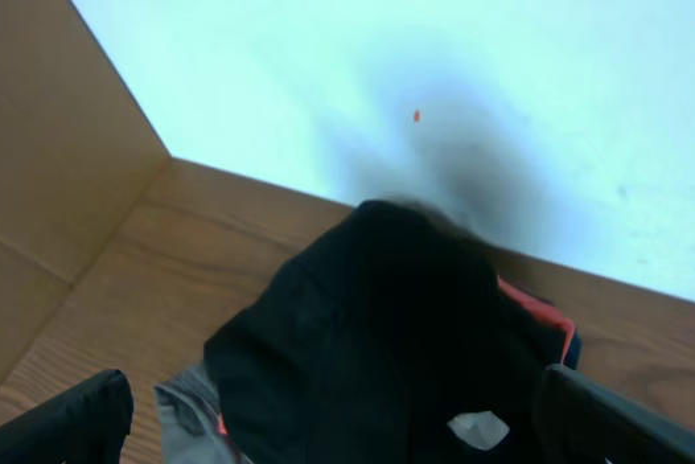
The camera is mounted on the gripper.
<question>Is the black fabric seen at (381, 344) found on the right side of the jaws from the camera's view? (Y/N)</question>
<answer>Y</answer>
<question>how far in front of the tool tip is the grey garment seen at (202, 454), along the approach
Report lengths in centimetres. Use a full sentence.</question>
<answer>Along the gripper's pointing direction, the grey garment seen at (202, 454) lies ahead of the fingertips by 13.9 centimetres.</answer>
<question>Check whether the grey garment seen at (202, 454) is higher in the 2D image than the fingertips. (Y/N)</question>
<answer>N.</answer>
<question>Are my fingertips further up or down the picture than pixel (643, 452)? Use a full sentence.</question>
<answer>The fingertips are further up in the picture.</answer>
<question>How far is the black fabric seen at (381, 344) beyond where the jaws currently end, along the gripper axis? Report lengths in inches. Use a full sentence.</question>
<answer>The fingertips would come level with the black fabric seen at (381, 344) after a forward move of 6.3 inches.</answer>
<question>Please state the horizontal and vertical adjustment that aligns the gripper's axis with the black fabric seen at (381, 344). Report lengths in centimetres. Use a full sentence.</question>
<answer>In the tool frame, pointing the fingers straight at the black fabric seen at (381, 344) calls for a shift of 3.2 centimetres right and 12.1 centimetres down.</answer>
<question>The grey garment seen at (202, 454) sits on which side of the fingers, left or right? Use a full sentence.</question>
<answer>To bring the tool in line with the grey garment seen at (202, 454), nudge it left.</answer>
